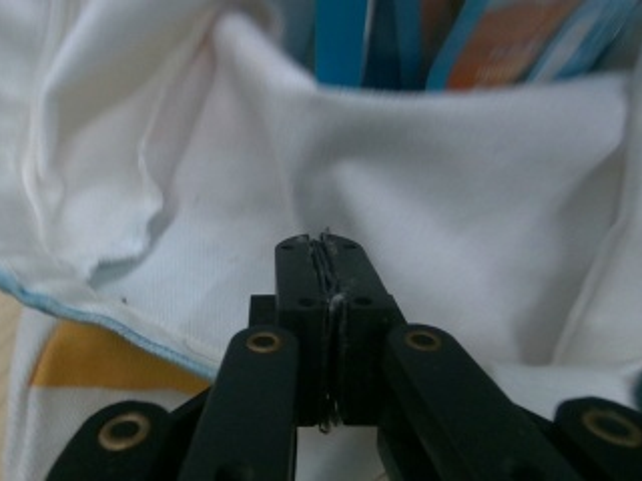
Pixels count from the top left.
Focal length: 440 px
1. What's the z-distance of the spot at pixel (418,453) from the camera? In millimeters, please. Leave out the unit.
69
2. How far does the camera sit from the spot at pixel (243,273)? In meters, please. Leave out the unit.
0.150
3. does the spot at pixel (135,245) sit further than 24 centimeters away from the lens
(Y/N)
N
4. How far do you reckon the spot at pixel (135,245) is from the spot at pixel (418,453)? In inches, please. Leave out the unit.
4.9
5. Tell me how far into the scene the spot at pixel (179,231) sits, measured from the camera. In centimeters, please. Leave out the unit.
16.2
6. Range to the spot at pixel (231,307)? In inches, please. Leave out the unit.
5.5
